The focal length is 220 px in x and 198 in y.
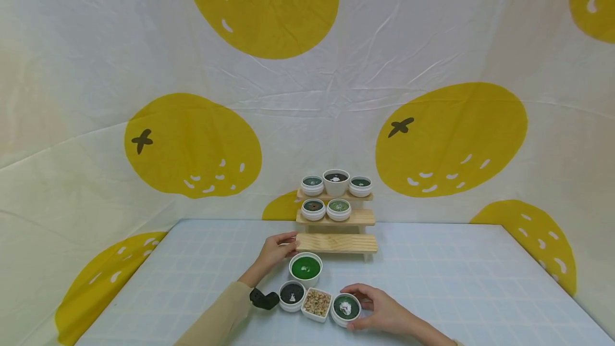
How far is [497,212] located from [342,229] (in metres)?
0.444

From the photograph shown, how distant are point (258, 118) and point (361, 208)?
36.8 cm

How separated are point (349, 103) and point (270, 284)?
49.3 centimetres

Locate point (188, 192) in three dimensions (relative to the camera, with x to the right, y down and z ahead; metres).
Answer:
(-0.350, 0.065, 0.647)

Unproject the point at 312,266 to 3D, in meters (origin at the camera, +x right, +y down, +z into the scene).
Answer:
(0.009, 0.242, 0.514)

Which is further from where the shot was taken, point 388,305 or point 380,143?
point 380,143

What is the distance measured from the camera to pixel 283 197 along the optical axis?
65.9 centimetres

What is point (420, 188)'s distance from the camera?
61.1 cm

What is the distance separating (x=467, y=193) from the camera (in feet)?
2.026

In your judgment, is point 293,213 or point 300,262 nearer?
point 300,262

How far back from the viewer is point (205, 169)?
60.1 cm

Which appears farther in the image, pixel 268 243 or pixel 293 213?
pixel 293 213

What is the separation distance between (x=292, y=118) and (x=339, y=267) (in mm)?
422

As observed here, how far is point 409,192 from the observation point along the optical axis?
2.038 feet

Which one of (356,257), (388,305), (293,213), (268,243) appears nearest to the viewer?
(388,305)

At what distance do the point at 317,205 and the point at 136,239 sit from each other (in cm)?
46.1

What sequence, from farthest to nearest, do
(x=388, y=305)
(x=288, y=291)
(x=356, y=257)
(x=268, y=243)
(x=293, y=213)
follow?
(x=293, y=213)
(x=356, y=257)
(x=268, y=243)
(x=288, y=291)
(x=388, y=305)

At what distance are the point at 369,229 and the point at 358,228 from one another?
0.111 ft

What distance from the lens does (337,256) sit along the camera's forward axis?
58.1cm

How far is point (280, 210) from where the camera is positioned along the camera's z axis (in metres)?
0.686

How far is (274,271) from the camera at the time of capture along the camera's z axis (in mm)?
550

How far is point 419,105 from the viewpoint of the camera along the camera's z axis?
18.92 inches

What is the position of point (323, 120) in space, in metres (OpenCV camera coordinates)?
(0.035, -0.134, 0.520)
